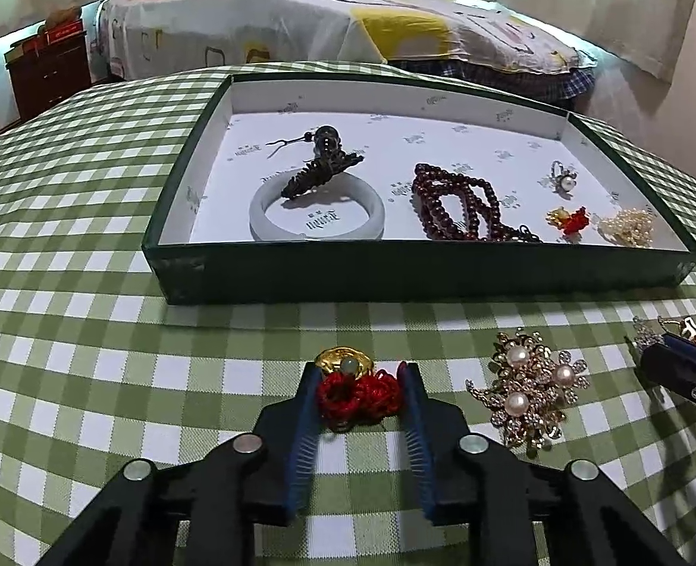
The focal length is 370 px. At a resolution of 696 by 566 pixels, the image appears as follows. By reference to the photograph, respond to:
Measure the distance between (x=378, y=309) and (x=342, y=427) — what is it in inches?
2.15

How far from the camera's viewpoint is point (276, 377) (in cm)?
13.0

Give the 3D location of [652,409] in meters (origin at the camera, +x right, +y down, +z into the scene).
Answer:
(0.150, 0.063, 0.126)

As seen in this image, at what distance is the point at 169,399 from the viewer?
4.67 inches

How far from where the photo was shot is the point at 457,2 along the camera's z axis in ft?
4.492

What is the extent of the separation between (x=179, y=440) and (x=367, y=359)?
0.246 ft

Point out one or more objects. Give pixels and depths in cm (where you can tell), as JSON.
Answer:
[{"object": "nightstand", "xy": [50, 65]}, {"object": "jade bangle", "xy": [318, 210]}, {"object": "green checked cloth", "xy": [35, 330]}, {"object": "bed", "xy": [333, 26], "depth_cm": 43.5}, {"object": "green tray", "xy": [422, 273], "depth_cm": 14.6}]

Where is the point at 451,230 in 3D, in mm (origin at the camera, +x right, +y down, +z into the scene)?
(54, -28, 184)

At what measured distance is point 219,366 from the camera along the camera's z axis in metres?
0.130

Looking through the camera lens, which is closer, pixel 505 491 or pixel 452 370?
pixel 505 491

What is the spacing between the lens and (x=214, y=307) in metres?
0.148

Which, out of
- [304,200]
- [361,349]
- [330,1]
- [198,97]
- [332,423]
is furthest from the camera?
[330,1]

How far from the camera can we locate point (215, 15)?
23.76 inches

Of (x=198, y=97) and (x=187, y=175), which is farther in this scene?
(x=198, y=97)

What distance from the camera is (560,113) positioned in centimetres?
29.9

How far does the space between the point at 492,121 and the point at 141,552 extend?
0.372 m

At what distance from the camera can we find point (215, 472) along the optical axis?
6.6cm
